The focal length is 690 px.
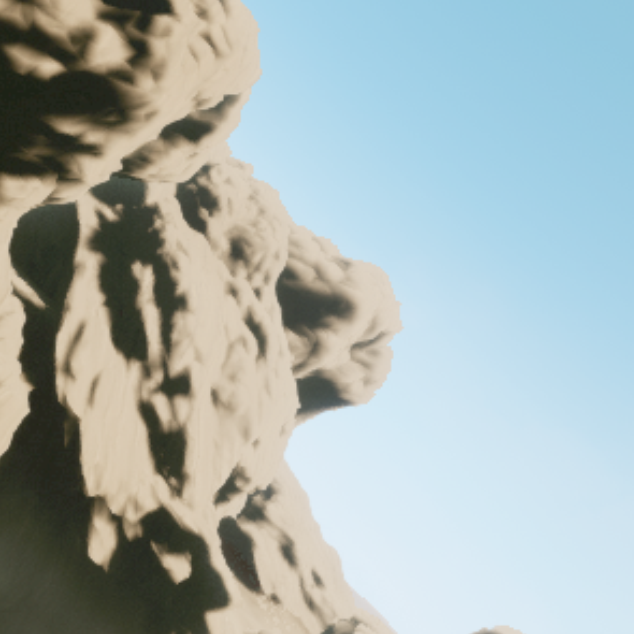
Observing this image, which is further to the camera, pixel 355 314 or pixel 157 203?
pixel 355 314

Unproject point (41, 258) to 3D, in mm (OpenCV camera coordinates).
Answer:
(-19996, -4150, 47221)

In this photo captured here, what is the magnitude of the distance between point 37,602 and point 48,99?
29.6 metres

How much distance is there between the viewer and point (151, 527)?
43.2m

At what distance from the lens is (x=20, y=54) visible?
2382cm

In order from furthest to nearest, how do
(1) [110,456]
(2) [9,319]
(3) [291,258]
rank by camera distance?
1. (3) [291,258]
2. (1) [110,456]
3. (2) [9,319]

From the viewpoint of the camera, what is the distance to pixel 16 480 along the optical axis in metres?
38.7

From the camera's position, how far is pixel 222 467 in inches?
1905

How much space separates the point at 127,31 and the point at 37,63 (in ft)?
15.5

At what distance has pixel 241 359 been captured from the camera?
176 feet

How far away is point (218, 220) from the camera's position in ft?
193

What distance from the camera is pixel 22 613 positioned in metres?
40.1

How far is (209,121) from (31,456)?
22077 millimetres

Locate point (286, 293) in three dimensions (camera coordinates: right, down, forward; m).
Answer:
(-3.64, -2.86, 74.64)

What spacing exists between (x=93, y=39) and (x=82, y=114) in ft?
10.3

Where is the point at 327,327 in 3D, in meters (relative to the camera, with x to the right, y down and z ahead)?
(0.59, 0.70, 76.97)

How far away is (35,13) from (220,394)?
104 ft

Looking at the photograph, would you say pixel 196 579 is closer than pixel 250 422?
Yes

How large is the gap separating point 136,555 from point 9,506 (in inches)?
322

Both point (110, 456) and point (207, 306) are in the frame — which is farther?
point (207, 306)

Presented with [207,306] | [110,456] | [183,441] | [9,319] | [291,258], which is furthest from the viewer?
[291,258]

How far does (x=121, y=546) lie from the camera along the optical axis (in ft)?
136

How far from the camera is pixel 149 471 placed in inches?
1721
